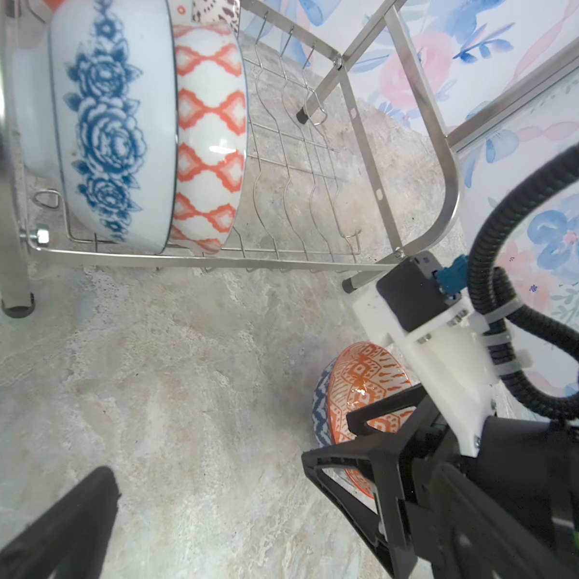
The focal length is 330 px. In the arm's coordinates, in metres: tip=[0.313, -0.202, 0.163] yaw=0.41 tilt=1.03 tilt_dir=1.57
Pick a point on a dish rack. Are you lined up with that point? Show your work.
Dish rack: pixel (13, 201)
Where the gripper would land if lowered straight down: (139, 473)
Gap right in the picture ≈ -0.085 m
Gap up in the picture ≈ 0.085 m
Picture right, in the arm's axes = (cos(yaw), sin(yaw)) = (cos(0.41), sin(0.41)) = (0.917, 0.399)
Picture up, in the arm's axes = (-sin(yaw), cos(yaw)) = (-0.399, 0.917)
Move = gap right × picture right + gap up × picture up = -0.085 × (0.917, 0.399) + 0.085 × (-0.399, 0.917) = (-0.112, 0.044) m
New position = tip + move = (0.313, -0.202) + (-0.112, 0.044) = (0.201, -0.158) m
Length of the move = √((-0.112)² + 0.044²) = 0.120 m
Lined up (within 0.02 m)? 0.120 ≥ 0.02, so no
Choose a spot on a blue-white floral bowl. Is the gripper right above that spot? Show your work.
Blue-white floral bowl: pixel (96, 77)
Where the gripper would land if lowered straight down: (139, 473)
Gap right in the picture ≈ -0.070 m
Gap up in the picture ≈ 0.124 m
Picture right, in the arm's axes = (cos(yaw), sin(yaw)) = (cos(0.41), sin(0.41)) = (0.917, 0.399)
Picture up, in the arm's axes = (-sin(yaw), cos(yaw)) = (-0.399, 0.917)
Move = gap right × picture right + gap up × picture up = -0.070 × (0.917, 0.399) + 0.124 × (-0.399, 0.917) = (-0.114, 0.086) m
New position = tip + move = (0.313, -0.202) + (-0.114, 0.086) = (0.199, -0.116) m
Length of the move = √((-0.114)² + 0.086²) = 0.143 m
Lined up (within 0.02 m)? 0.143 ≥ 0.02, so no
